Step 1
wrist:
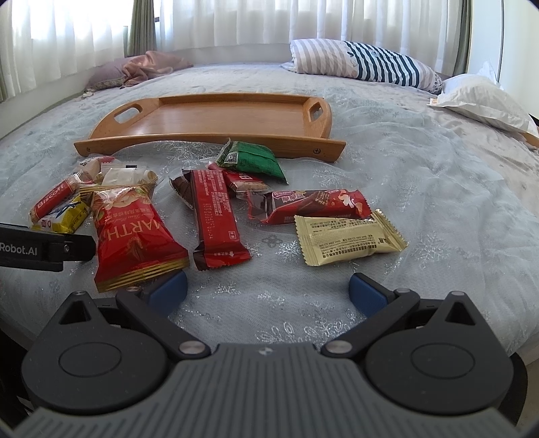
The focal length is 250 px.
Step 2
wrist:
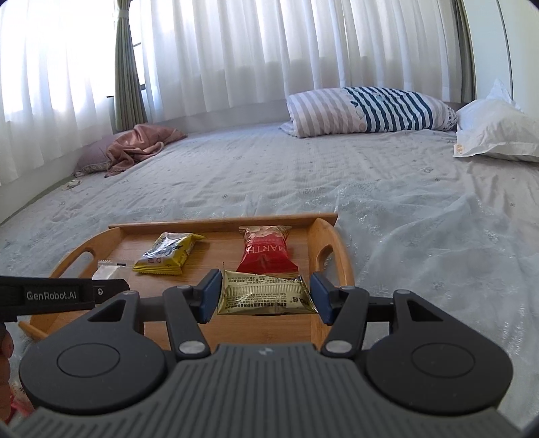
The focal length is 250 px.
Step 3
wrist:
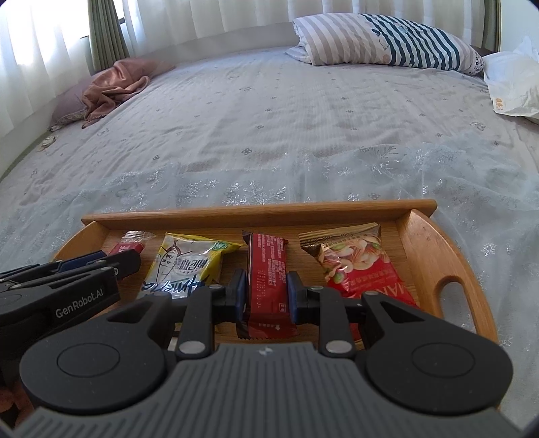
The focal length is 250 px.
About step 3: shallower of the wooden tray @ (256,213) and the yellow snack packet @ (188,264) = The yellow snack packet.
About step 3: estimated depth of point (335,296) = 8.7 cm.
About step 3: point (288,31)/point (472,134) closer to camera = Point (472,134).
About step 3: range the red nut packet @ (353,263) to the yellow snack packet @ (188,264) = 11.3 cm.
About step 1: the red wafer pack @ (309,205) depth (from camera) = 18.0 cm.
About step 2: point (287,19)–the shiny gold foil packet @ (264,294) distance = 160.2 cm.
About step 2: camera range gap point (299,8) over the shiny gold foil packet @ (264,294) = 99.3 cm.
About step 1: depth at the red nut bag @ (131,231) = 12.9 cm.
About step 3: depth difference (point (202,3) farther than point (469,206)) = 77.1 cm.
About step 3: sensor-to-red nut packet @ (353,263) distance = 14.4 cm.
